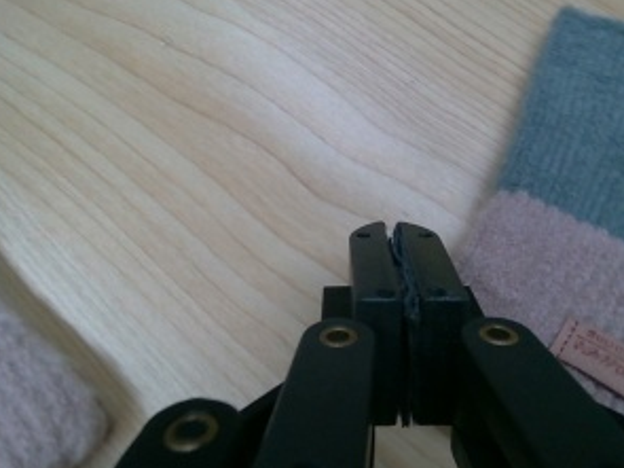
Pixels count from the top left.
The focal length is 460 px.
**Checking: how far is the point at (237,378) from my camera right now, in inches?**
4.6 inches.

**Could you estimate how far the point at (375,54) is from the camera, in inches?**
5.5 inches.

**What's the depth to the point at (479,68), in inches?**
5.3 inches.

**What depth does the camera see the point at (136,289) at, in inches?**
4.9 inches.

